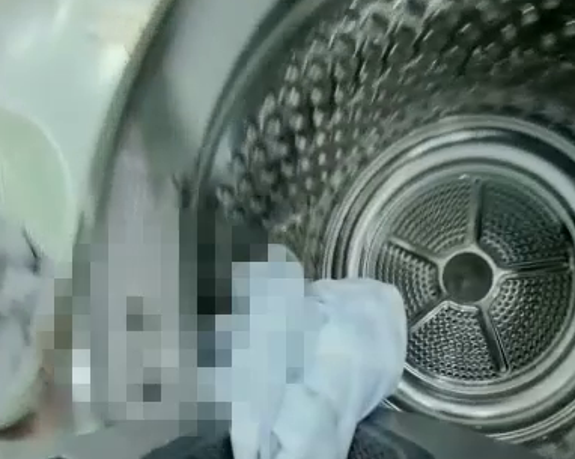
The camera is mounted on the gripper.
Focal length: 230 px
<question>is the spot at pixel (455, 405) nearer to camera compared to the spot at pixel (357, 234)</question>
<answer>yes</answer>
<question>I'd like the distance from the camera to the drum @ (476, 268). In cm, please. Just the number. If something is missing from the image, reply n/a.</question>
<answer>32</answer>
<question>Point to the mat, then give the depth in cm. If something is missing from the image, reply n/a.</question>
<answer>n/a</answer>
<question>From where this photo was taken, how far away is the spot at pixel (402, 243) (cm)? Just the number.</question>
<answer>43</answer>
